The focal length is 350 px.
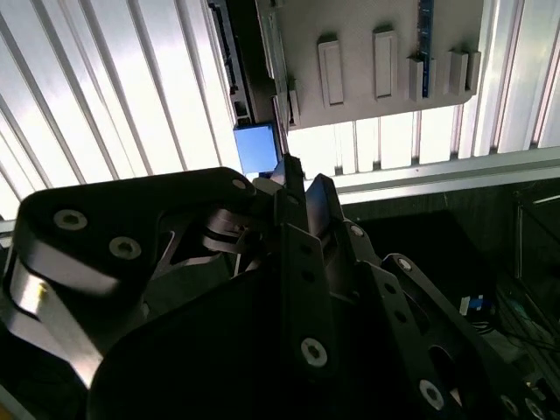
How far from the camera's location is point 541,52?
0.301m

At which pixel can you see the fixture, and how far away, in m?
(376, 52), 0.290 m

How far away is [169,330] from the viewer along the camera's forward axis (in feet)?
0.218

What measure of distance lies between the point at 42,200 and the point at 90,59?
297mm

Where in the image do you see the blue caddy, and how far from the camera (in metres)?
[256,148], 0.186 metres

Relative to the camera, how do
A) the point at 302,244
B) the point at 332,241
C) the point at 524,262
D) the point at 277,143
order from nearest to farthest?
1. the point at 302,244
2. the point at 332,241
3. the point at 277,143
4. the point at 524,262

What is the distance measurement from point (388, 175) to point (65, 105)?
33.1cm

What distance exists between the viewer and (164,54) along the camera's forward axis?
307 mm

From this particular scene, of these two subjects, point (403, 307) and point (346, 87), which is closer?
point (403, 307)

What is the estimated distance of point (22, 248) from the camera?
0.228 ft

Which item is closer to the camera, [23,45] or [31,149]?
[23,45]

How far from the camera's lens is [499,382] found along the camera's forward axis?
0.086m

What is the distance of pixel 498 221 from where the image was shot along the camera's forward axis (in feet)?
4.331

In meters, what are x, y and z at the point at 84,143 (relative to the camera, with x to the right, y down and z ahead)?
(-0.200, -0.067, 0.353)

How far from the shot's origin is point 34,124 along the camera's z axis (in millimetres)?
343

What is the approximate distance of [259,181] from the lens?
0.131 m

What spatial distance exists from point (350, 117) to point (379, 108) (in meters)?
0.027

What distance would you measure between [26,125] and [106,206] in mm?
349

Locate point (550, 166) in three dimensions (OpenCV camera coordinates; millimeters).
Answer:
(285, -43, 359)
